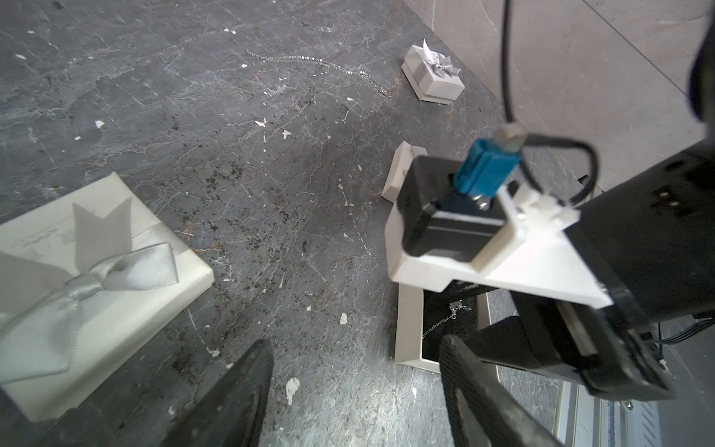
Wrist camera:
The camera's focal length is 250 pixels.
up or down, gripper frame, gripper line to the lid seen at (78,270), how far
Answer in a sentence.
Answer:
From the hand camera's perspective, the lid seen at (78,270) is offset from the gripper centerline by 1.7 centimetres up.
What's the approach distance from the fingertips to the lid seen at (78,270)? Answer in a sentence.
Answer:
Looking down the gripper's axis, the fingertips are behind the lid seen at (78,270) by 2.5 centimetres.
Which way should I jog the tool to line it up with the lid seen at (78,270), left or right? Answer in a sentence.
Answer:
With the gripper as reference, the lid seen at (78,270) sits to the left.
